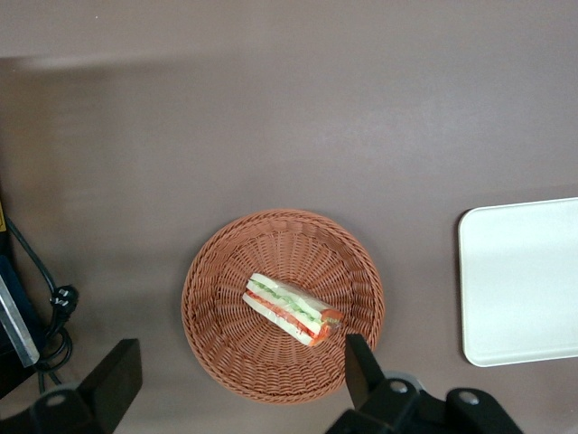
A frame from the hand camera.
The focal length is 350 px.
is the sandwich narrow enough for a gripper opening of 8 centimetres?
1) No
2) Yes
2)

The basket located at (212,339) doesn't move. Which way, right or left, does the tray located at (524,281) need to travel in the image to reach it?
1) right
2) left
2)

Taking the tray located at (524,281) as the fixed target, in which direction, right or left, must the sandwich travel within the frame?
1) left
2) right
2)

